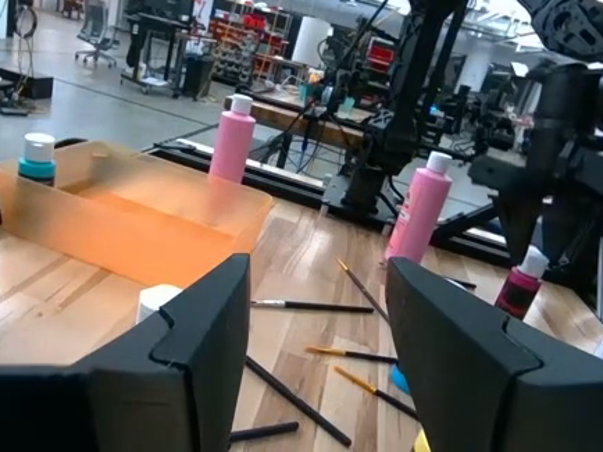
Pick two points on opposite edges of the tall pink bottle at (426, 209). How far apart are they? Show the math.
True span ≈ 4.9 cm
Edge pixels: (405, 202), (440, 215)
Span in pixels = √((440 − 405)² + (215 − 202)²) = 37 px
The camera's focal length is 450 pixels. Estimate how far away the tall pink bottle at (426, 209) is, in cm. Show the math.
Distance = focal length × true span / span in pixels = 450 × 4.9 / 37 = 59.6 cm
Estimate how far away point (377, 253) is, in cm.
66.1
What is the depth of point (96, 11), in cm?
429.3
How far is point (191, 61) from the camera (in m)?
4.293
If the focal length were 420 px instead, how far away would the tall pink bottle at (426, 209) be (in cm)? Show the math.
Distance = focal length × true span / span in pixels = 420 × 4.9 / 37 = 55.6 cm
